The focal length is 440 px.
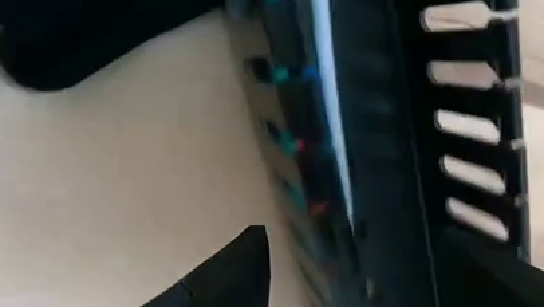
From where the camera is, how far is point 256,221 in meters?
0.140

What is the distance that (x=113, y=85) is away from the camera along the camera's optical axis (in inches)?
4.76

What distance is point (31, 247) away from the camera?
0.126 m

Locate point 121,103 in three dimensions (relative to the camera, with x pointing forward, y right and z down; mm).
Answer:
(123, -40, -13)

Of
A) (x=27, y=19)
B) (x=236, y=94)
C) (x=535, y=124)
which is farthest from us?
(x=535, y=124)

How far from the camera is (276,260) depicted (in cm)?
14.5

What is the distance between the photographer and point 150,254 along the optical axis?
134 millimetres

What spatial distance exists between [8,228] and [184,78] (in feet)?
0.203

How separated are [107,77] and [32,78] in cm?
1.7

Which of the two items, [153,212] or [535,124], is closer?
[153,212]

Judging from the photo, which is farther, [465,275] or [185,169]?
[185,169]

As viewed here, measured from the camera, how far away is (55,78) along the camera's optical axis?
11.3cm

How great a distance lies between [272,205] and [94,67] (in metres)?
0.064

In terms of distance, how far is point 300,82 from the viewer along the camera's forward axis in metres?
0.097

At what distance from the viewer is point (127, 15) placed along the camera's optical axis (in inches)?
4.39

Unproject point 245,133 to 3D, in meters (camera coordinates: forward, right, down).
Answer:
(0.132, -0.007, -0.006)

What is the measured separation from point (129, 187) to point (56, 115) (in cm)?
2.6

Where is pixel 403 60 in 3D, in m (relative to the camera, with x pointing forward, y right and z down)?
(0.122, 0.038, -0.027)

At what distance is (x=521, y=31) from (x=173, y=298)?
146 mm

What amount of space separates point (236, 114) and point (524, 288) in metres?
0.089

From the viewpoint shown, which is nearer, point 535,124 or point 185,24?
point 185,24

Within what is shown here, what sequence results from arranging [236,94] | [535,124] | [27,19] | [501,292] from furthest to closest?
[535,124], [236,94], [27,19], [501,292]

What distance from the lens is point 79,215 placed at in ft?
0.416
